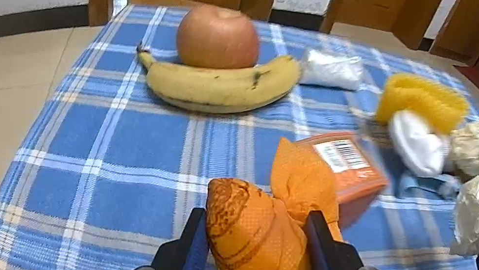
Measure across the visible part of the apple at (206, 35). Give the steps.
Real size: about 7.0 cm
Opposite edges: (176, 33), (259, 41)
Apparent size = sqrt((259 - 176)^2 + (41 - 33)^2) = 83 px
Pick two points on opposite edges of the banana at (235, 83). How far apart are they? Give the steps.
Real size: about 12.4 cm
Opposite edges: (145, 77), (292, 88)
Apparent size = sqrt((292 - 145)^2 + (88 - 77)^2) = 147 px
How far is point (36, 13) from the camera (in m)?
1.109
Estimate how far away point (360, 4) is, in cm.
195.7
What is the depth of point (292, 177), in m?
0.128
